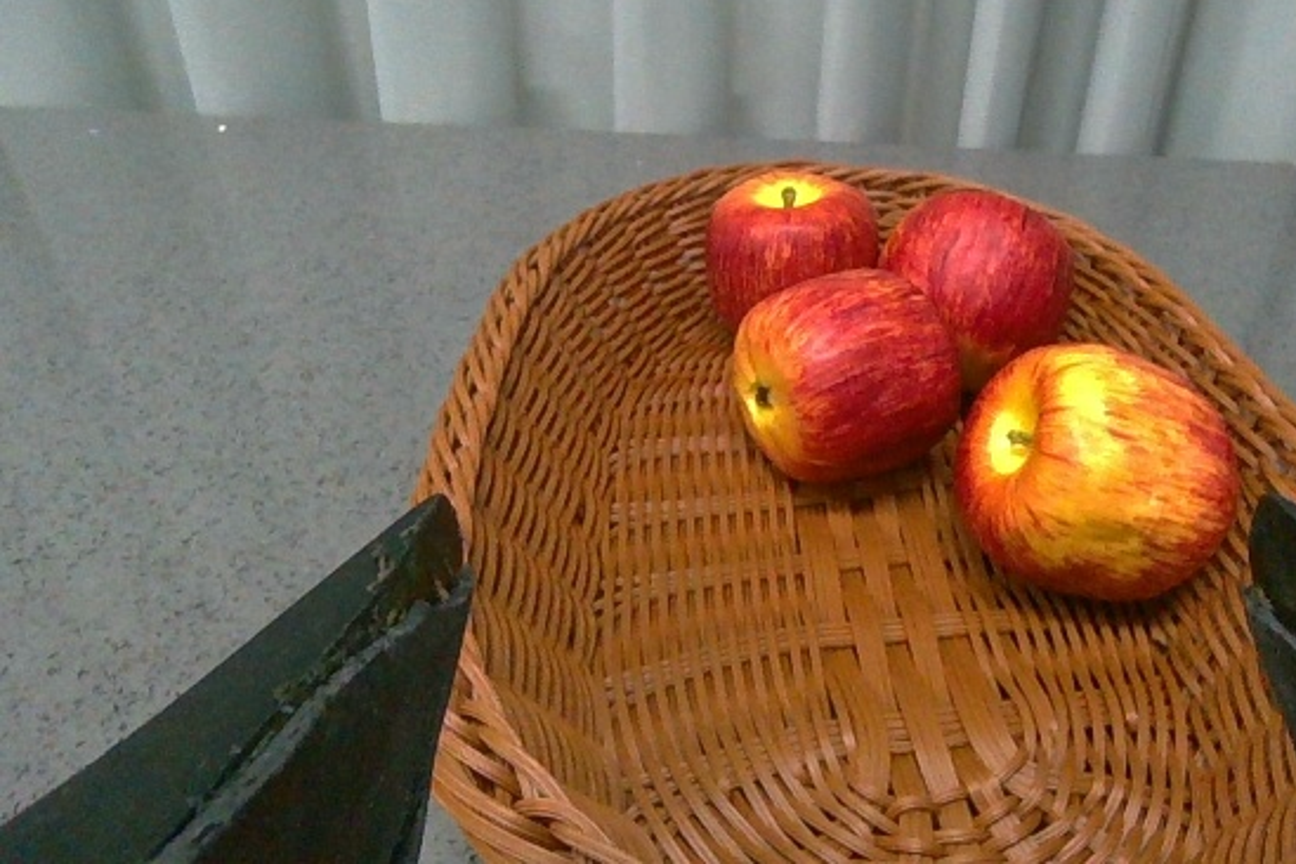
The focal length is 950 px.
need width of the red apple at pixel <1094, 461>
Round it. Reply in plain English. It's about 3 in across.
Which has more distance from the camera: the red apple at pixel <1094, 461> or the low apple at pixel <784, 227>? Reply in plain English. It's the low apple.
